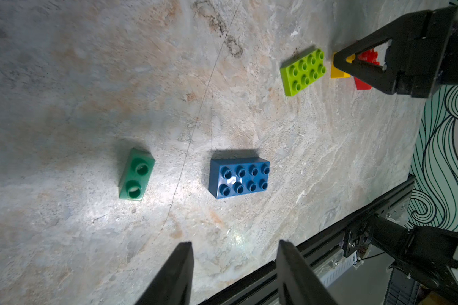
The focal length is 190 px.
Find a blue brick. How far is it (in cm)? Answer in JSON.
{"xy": [238, 176], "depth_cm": 17.8}
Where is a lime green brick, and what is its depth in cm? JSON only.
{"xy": [306, 69], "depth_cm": 21.0}
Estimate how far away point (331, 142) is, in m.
0.291
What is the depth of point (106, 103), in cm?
13.0
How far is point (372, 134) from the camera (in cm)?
36.1
